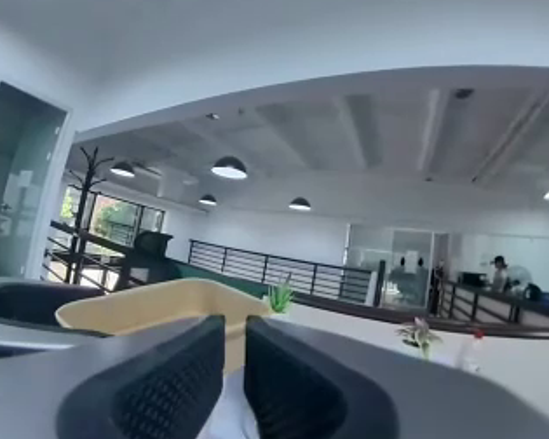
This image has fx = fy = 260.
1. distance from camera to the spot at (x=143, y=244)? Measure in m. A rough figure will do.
Roughly 1.59 metres from the viewpoint.
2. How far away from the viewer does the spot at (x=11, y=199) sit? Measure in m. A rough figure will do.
Its depth is about 2.39 metres.
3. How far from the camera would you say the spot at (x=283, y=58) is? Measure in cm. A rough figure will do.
About 148 centimetres from the camera.
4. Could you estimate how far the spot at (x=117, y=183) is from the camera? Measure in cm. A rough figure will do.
Estimated at 510 centimetres.
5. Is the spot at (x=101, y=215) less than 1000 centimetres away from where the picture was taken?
yes
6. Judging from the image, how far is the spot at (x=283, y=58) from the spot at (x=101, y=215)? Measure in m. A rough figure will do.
Around 5.42 metres.
